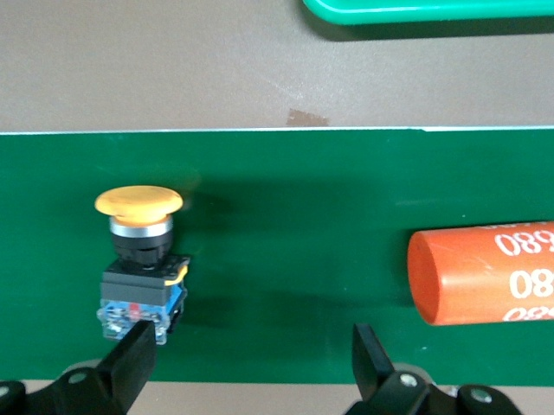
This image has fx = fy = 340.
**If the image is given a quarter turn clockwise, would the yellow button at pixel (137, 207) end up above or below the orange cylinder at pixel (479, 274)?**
above

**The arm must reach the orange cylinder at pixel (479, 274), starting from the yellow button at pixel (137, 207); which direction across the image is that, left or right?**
right

